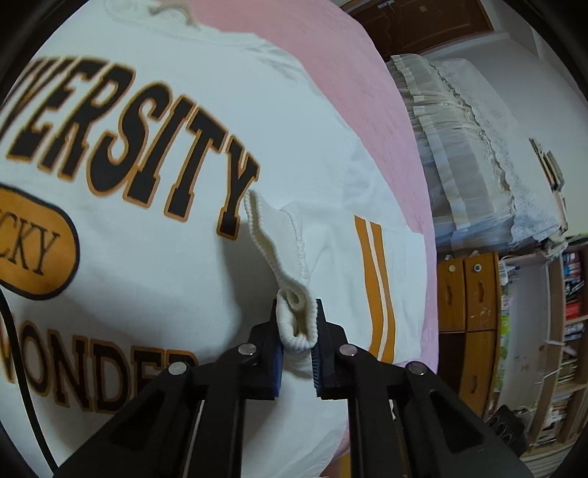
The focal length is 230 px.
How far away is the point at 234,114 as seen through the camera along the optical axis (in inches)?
4.66

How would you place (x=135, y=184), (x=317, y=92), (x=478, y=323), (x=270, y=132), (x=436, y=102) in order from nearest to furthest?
(x=135, y=184)
(x=270, y=132)
(x=317, y=92)
(x=478, y=323)
(x=436, y=102)

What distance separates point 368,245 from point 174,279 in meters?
0.148

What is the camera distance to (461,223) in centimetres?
75.1

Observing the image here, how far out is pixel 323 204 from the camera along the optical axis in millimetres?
158

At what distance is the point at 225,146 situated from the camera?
11.2cm

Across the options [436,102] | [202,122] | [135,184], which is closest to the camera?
[135,184]

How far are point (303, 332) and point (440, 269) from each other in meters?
1.051

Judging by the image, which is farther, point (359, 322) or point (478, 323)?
point (478, 323)

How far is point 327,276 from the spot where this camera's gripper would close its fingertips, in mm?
29

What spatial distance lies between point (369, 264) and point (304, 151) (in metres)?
0.101

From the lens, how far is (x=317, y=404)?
12.7 cm

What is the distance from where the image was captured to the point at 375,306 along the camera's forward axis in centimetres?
17.0

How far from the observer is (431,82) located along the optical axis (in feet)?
3.112

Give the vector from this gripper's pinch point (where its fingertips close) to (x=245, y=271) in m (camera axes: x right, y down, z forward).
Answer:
(-0.023, -0.024, -0.020)

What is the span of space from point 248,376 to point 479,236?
1.145 metres

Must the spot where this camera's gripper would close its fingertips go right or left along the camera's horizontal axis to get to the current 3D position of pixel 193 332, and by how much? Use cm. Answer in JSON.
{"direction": "left", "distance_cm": 4.3}

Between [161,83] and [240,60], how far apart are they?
0.078 m

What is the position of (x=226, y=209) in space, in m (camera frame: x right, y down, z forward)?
(-0.033, -0.020, 0.108)

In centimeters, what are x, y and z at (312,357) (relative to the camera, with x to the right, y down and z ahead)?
(0.8, 4.2, 8.1)

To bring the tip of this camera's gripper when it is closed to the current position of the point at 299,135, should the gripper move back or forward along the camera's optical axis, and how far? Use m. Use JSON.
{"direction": "forward", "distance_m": 0.025}

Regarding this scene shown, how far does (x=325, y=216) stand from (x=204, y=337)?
108 millimetres

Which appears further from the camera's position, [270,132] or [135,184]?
[270,132]

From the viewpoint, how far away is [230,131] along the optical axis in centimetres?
11.6

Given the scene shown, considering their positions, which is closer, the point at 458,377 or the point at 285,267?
the point at 285,267

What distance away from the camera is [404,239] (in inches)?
9.39

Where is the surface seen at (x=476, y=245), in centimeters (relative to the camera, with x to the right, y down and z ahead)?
(88.7, -2.0, 82.9)
